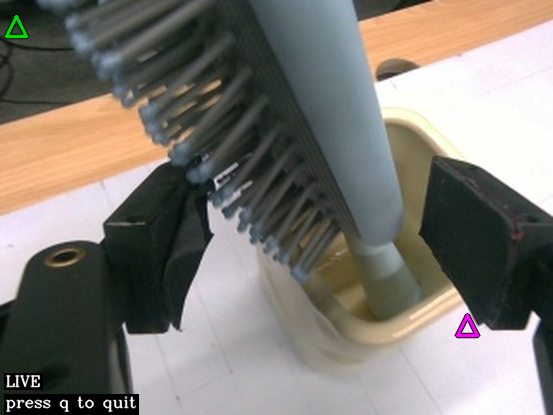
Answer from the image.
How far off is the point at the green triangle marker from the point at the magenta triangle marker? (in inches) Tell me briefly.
It comes to 65.6 inches.
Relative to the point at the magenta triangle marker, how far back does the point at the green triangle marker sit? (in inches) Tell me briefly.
That's about 44.3 inches.
